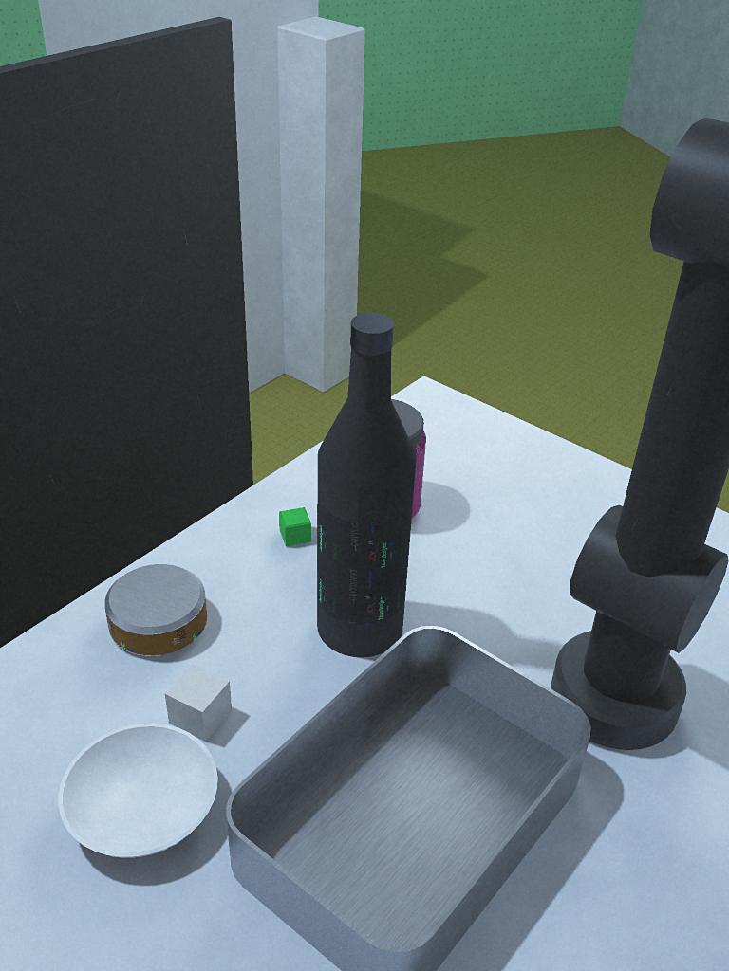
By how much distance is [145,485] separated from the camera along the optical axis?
1393mm

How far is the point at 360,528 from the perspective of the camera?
76.3 centimetres

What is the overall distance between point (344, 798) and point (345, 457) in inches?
9.94

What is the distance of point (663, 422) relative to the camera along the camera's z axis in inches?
24.92

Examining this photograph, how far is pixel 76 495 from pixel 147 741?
1.989 feet

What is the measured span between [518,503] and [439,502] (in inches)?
3.20

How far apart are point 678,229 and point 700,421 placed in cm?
12.4

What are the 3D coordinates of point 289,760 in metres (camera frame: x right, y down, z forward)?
(-0.054, 0.198, 0.718)

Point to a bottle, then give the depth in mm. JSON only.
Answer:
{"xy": [364, 504], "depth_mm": 749}

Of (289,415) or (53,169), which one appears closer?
(53,169)

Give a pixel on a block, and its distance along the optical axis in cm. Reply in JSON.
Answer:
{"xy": [198, 702], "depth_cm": 76.3}

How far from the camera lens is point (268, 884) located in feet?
2.138

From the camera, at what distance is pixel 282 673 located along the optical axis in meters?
0.835

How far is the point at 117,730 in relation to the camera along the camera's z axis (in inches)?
29.57

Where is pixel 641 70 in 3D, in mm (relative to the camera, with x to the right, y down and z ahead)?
(1177, -1766, 4244)

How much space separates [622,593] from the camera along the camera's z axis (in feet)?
2.327

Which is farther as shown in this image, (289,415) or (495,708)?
(289,415)

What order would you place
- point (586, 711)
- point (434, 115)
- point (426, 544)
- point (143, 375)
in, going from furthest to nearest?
point (434, 115) > point (143, 375) > point (426, 544) > point (586, 711)

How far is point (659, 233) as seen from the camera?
56.8cm
